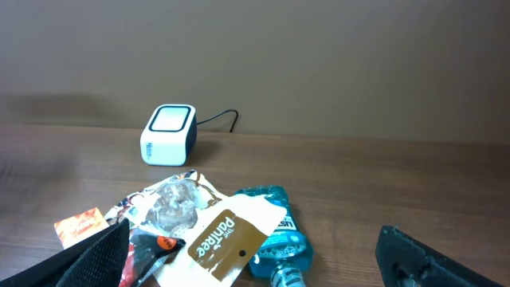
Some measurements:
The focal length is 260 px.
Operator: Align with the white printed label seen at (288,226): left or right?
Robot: That's right.
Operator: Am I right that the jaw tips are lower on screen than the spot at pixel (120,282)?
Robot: Nope.
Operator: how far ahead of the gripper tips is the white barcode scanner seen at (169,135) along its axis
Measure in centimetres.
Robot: Approximately 37.3 cm.
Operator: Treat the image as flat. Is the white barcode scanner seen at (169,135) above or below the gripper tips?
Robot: The white barcode scanner seen at (169,135) appears above the gripper tips in the image.
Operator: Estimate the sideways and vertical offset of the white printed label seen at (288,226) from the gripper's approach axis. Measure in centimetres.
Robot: To center the white printed label seen at (288,226) on the tool axis, the gripper moves 4.1 cm to the right and 14.5 cm down.
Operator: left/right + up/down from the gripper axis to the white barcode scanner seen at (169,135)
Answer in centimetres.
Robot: It's 15.9 cm to the left and 11.7 cm down in the gripper's frame.
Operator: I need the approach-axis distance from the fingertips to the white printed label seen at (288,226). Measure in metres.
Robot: Something like 0.165 m.
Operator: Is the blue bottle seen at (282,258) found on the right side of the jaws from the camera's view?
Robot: yep
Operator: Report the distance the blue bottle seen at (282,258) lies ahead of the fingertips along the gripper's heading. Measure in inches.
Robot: Estimated 4.9 in.
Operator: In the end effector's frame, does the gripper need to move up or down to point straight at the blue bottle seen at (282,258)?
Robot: To aim directly at the blue bottle seen at (282,258), the end effector must shift, in its own frame, down.
